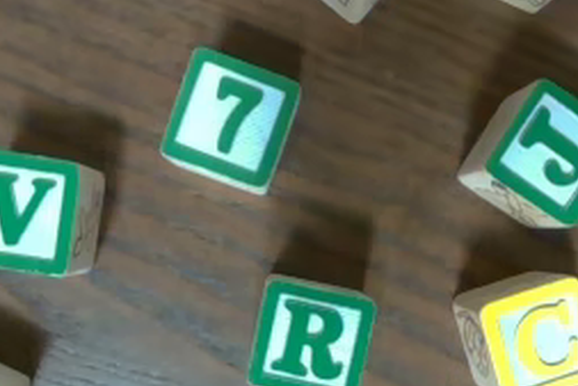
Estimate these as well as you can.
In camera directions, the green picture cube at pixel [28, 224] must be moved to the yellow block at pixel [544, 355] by 13.7 cm right, 3.5 cm down and 1.0 cm forward.
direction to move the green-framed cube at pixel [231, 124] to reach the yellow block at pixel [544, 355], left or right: right
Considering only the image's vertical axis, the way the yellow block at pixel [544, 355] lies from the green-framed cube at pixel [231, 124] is down.
